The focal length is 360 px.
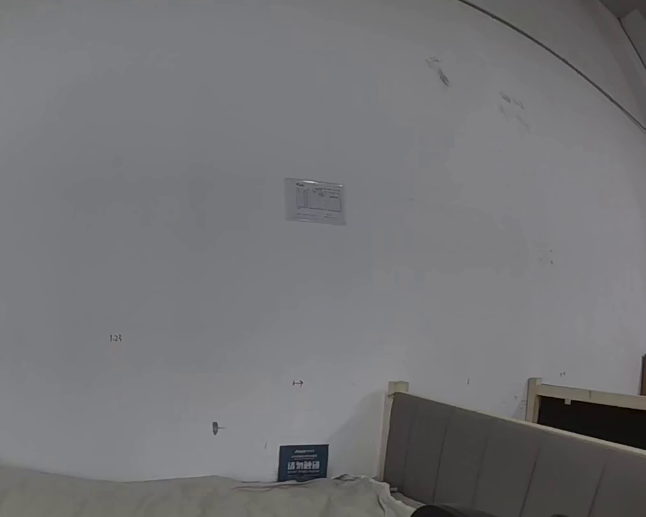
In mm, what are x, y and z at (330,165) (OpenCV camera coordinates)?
(38, -350, 1381)

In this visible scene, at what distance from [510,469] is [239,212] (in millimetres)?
1072

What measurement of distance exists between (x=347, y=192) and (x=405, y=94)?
64.5cm

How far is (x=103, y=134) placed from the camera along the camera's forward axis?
1121mm

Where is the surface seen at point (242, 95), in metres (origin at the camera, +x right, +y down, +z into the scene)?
(-0.272, -0.643, 1.332)

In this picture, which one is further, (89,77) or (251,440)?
(89,77)

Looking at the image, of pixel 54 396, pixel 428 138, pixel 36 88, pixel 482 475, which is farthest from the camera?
pixel 428 138

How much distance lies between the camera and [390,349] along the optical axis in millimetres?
1304

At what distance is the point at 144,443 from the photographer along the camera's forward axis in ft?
3.084

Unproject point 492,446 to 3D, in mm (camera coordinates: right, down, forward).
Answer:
(397, 371, 687)

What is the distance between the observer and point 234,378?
3.585ft

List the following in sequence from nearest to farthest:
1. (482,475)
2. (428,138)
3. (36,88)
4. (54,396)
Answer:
1. (482,475)
2. (54,396)
3. (36,88)
4. (428,138)

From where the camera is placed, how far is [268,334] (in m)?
1.163

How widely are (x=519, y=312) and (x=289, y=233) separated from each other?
44.16 inches

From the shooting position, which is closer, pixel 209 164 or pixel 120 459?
pixel 120 459

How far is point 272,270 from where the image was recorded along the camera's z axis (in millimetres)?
1215

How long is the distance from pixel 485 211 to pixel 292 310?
102.6 centimetres

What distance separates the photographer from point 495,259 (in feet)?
5.168

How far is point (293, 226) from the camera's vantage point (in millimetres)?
1275

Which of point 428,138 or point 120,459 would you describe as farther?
point 428,138

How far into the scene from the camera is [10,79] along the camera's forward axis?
1.040m

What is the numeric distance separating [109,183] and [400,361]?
1.215m

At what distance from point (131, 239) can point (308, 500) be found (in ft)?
3.221
